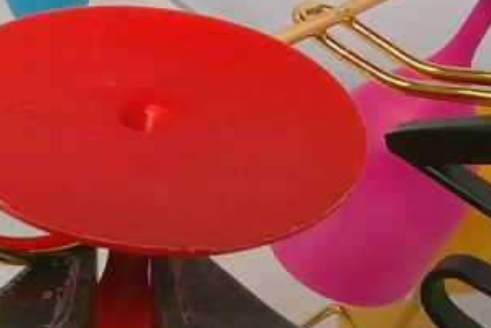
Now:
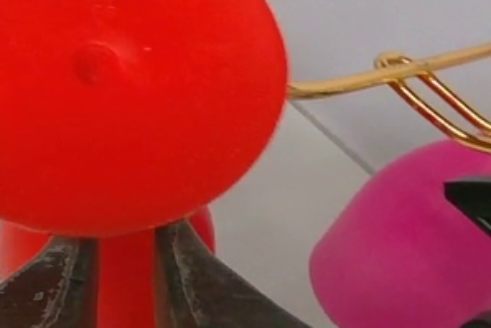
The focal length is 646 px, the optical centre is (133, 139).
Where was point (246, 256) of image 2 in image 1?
hidden
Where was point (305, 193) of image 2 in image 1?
hidden
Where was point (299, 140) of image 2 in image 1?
hidden
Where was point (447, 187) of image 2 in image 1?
moved
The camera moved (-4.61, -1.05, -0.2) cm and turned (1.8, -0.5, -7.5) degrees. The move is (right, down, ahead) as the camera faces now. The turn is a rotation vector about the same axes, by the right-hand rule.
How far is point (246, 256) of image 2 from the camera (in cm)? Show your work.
In image 1: hidden, so can't triangulate
Depth ≈ 49.7 cm
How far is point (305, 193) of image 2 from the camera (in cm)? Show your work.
In image 1: hidden, so can't triangulate
Depth ≈ 57.8 cm
